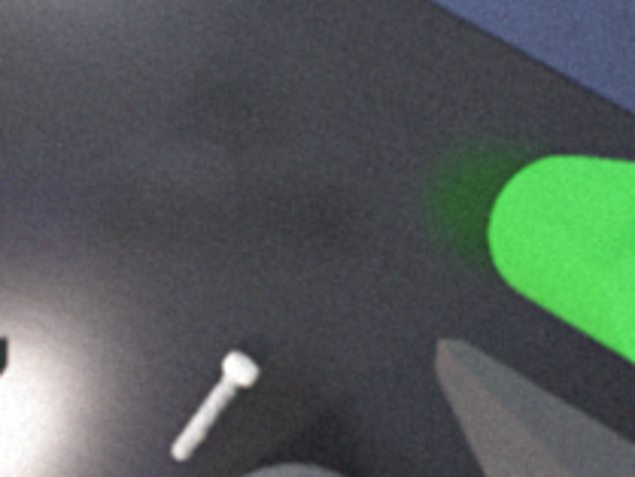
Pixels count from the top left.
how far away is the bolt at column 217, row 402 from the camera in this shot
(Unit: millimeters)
Depth: 208 millimeters.

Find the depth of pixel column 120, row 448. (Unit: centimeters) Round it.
Somewhere near 22 centimeters.

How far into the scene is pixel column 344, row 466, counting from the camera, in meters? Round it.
I'd say 0.23 meters.

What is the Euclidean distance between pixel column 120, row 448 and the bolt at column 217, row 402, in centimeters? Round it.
About 4 centimeters apart.

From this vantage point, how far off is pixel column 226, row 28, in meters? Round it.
Close to 0.19 meters.

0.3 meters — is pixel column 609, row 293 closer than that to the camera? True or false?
True

